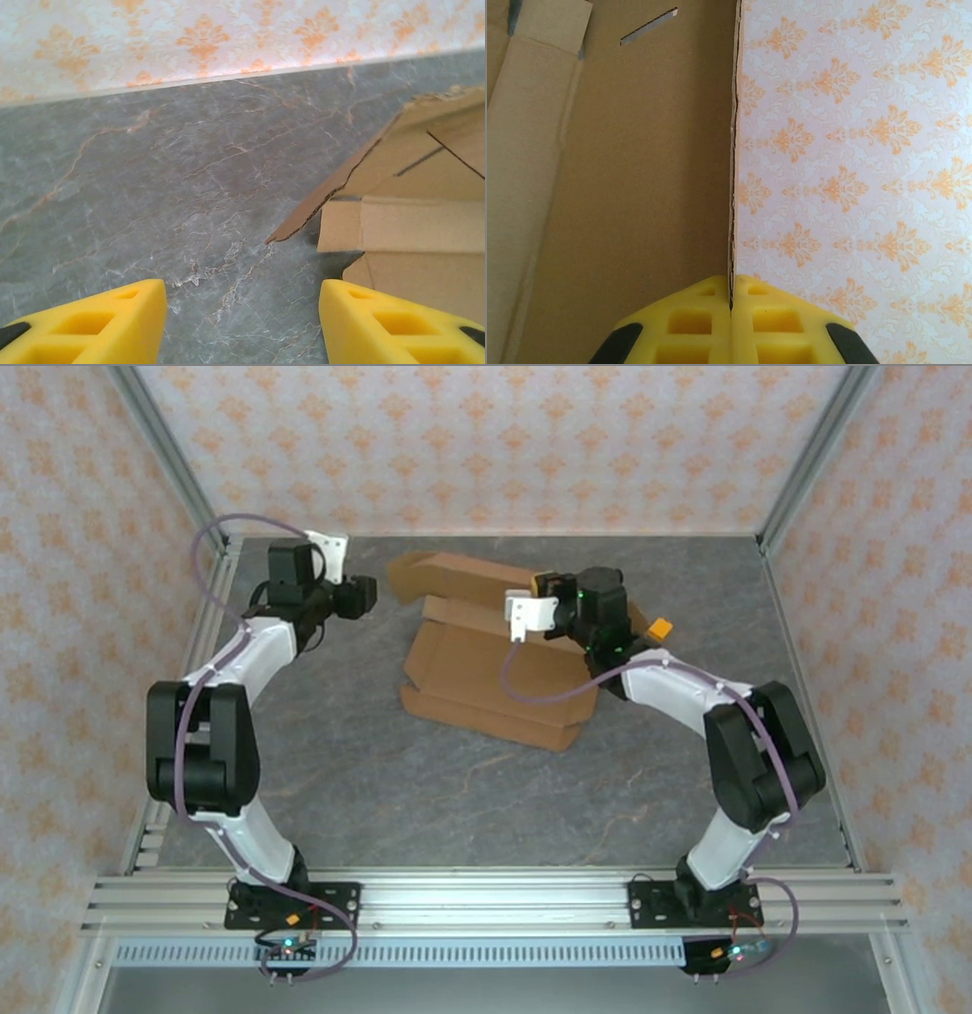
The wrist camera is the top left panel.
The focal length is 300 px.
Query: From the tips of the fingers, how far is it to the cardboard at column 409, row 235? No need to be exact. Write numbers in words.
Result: Nine inches.
